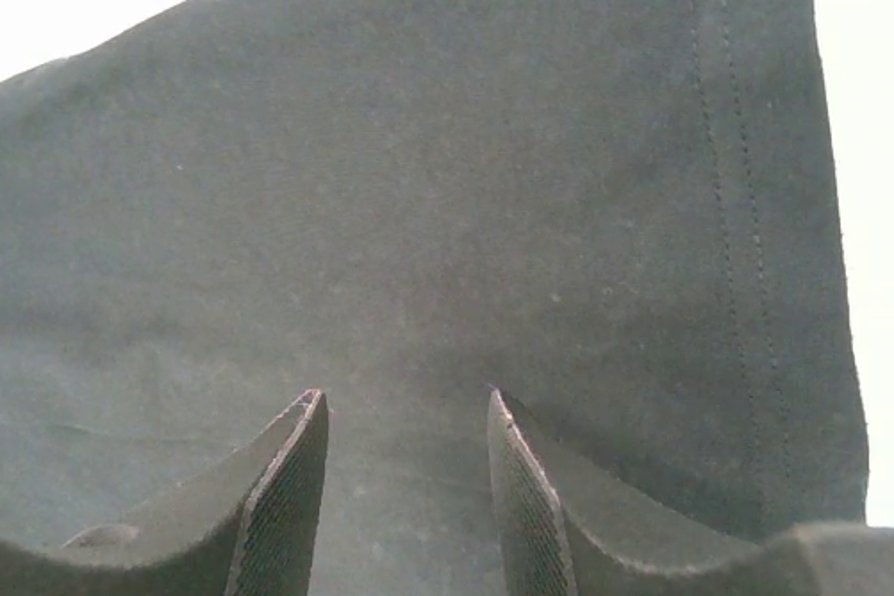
(1) How much do the fingers need to go left or right to get in line with the black cloth at column 496, row 140?
Solution: right 2.1 cm
(2) How far should I advance the hand so its fingertips are level with the black cloth at column 496, row 140?
Solution: approximately 5.5 cm
